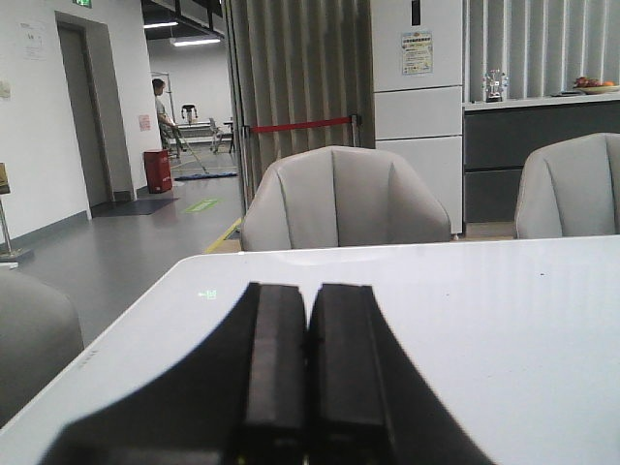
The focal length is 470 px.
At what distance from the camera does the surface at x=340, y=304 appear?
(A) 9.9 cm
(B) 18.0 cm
A
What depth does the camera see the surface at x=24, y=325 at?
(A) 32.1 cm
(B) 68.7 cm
B
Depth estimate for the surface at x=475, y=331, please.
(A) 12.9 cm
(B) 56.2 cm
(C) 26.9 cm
B
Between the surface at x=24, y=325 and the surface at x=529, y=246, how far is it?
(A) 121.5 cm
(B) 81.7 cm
B
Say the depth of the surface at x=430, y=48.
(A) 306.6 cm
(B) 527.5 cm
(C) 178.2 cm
A
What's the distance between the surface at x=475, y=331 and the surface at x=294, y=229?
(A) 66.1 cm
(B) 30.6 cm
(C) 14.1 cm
A
